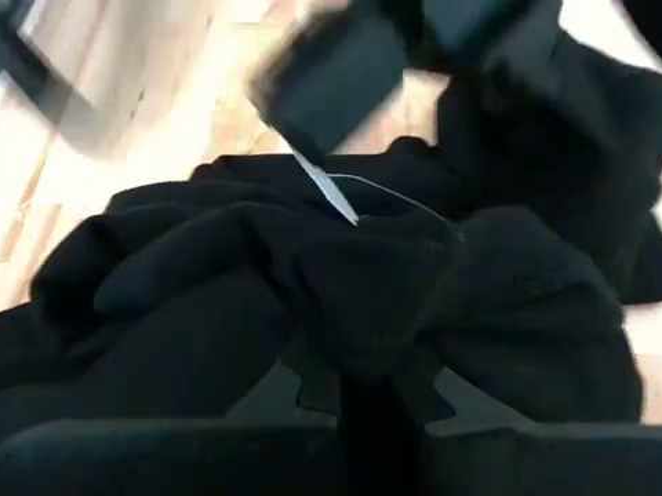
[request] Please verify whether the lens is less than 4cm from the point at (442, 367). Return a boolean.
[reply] false
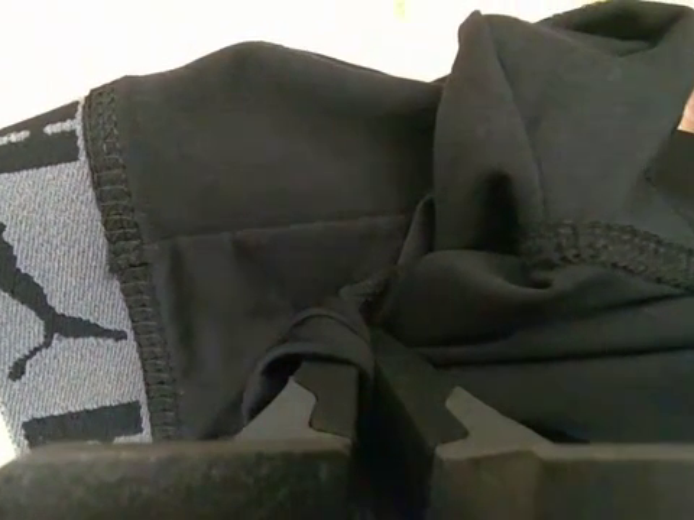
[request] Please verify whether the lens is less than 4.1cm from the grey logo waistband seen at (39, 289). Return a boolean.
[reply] false
